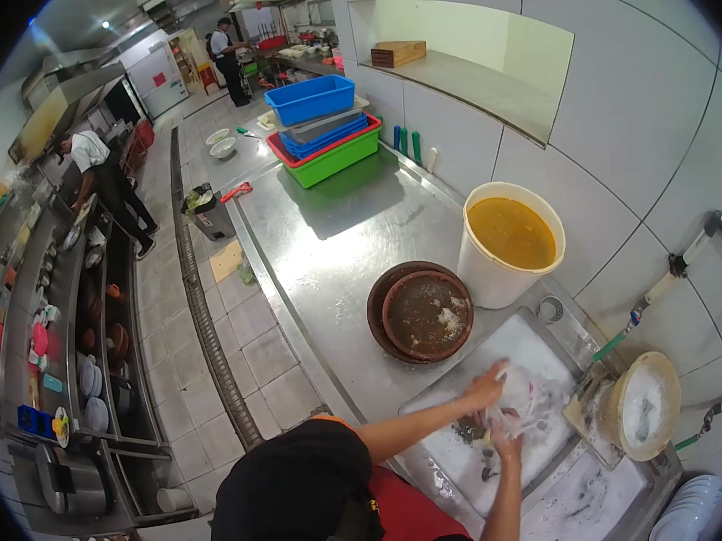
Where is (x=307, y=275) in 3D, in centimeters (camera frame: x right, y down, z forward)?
(-15.8, 1.4, 81.7)

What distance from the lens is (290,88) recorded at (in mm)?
846

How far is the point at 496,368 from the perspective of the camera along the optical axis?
1.694 ft

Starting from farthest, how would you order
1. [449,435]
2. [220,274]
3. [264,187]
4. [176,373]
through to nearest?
[220,274], [176,373], [264,187], [449,435]

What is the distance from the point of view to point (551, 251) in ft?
1.661

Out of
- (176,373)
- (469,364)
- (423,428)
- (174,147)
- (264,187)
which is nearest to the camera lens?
(423,428)

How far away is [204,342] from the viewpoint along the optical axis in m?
1.699

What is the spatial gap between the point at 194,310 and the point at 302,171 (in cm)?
154.2

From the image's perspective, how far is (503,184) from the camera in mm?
563

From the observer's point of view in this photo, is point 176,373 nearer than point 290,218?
No

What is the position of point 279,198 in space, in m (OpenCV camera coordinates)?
(-0.314, -0.279, 1.016)

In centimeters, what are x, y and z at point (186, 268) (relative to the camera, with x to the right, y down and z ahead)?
(-152.8, -2.8, 208.9)

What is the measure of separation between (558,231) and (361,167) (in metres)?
0.764

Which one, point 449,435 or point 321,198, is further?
point 321,198

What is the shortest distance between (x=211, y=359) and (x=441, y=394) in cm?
161.9

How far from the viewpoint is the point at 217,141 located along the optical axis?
1289 millimetres

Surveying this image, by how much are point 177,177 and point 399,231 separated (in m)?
3.453

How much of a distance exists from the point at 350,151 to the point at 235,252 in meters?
1.472

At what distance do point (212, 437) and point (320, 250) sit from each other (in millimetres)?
1430

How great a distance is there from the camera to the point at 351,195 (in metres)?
0.971

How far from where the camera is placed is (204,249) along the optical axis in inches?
85.04

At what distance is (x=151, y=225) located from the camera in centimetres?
241.8
